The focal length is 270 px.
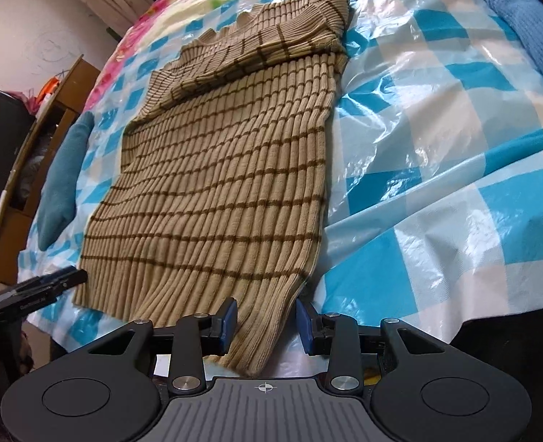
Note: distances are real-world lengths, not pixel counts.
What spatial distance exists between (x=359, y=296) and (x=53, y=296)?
0.32 meters

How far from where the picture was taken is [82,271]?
0.940 ft

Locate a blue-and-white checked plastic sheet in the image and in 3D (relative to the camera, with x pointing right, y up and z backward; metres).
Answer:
(447, 151), at (0.123, 0.050, -0.157)

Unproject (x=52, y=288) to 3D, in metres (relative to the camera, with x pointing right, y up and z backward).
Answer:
(-0.254, -0.074, -0.231)

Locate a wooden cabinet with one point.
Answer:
(37, 140)

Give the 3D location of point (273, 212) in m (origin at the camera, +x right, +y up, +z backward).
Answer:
(0.002, 0.006, -0.206)

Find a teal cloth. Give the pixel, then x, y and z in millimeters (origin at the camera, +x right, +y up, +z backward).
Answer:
[63,180], at (-469, 99, -475)

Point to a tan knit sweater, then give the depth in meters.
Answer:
[222, 191], 0.243 meters

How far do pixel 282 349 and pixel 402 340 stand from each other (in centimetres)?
11.5

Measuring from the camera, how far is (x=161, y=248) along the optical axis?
0.25 metres

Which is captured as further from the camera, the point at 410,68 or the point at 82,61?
the point at 82,61

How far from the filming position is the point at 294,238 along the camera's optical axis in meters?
0.19

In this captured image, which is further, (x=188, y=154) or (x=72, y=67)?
(x=72, y=67)

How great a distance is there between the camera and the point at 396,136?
175 millimetres

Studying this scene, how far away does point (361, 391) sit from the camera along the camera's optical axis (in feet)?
0.17

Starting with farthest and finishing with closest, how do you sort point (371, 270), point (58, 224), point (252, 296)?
1. point (58, 224)
2. point (252, 296)
3. point (371, 270)

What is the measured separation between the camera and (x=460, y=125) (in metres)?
0.15

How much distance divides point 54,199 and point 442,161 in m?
0.67

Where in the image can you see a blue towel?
[535,31]

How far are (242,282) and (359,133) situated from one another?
0.14 m

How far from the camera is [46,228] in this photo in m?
0.47

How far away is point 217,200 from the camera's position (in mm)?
244
